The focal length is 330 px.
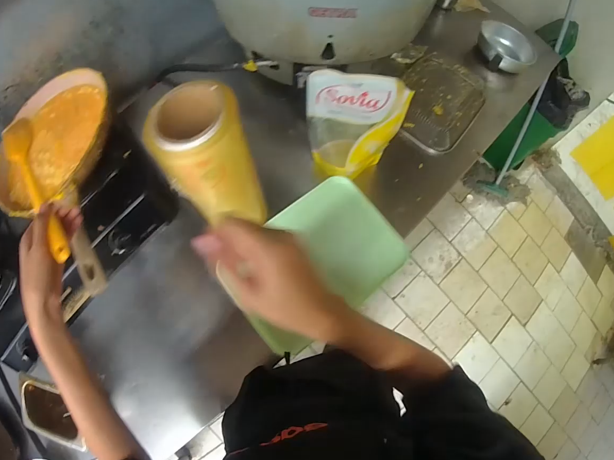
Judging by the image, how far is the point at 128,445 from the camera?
28.4cm

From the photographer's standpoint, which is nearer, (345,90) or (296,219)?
(345,90)

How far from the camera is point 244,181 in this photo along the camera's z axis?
472 millimetres

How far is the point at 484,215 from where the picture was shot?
58.87 inches

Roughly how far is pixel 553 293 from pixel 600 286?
17.56 inches

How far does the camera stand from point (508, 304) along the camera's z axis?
1.37 meters

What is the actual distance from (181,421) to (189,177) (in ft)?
1.58

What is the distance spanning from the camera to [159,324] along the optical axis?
1.984 feet

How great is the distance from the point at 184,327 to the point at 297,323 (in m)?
0.45

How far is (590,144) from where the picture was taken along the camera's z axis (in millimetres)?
1230

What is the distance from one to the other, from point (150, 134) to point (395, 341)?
34.5cm

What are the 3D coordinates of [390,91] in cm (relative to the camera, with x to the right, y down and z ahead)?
(11.4, -19.5, 41.8)

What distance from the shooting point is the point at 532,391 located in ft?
4.05

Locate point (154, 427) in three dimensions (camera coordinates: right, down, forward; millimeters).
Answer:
(-314, 390, 517)

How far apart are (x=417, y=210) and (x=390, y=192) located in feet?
0.21

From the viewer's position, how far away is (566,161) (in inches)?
64.44

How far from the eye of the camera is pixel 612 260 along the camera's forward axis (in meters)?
1.41

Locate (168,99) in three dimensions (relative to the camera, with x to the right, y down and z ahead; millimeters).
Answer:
(-161, -148, 331)

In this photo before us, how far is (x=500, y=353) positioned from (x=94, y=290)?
165.9 cm
